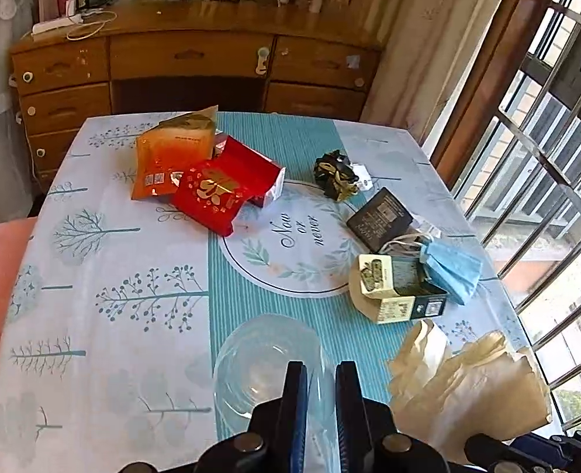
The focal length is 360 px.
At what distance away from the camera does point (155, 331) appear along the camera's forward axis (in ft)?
1.105

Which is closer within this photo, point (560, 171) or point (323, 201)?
point (323, 201)

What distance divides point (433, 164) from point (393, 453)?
112.7 centimetres

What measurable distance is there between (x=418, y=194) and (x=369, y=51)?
686 mm

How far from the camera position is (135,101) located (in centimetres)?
101.8

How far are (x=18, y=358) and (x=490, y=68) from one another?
1.144 m

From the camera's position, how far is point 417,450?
0.067m

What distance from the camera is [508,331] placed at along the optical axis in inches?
16.26

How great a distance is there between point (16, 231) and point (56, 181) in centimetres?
19.4

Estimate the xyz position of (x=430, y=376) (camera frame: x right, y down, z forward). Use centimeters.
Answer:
(7.1, 7.0, 16.3)

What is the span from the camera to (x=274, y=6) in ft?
3.927

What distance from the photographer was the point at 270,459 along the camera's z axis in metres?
0.070

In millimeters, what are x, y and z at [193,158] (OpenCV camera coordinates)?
(-126, -103, 450)

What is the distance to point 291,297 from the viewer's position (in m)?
0.394

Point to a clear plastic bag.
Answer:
[266, 373]

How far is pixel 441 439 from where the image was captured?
0.504ft

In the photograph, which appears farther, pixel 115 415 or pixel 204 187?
pixel 204 187

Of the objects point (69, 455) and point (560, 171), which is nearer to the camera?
point (69, 455)
